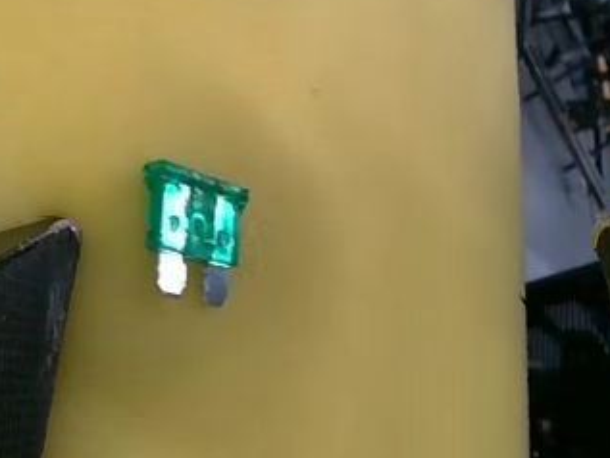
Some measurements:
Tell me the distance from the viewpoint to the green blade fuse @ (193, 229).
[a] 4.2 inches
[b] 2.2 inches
a
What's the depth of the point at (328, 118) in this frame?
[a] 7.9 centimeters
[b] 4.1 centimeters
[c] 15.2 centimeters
c
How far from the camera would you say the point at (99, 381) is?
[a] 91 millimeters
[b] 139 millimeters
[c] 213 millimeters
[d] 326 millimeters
a
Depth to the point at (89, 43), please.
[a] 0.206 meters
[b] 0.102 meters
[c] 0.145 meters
b
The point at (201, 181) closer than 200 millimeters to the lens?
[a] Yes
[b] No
a
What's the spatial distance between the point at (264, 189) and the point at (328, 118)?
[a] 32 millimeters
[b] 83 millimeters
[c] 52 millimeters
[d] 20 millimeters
a
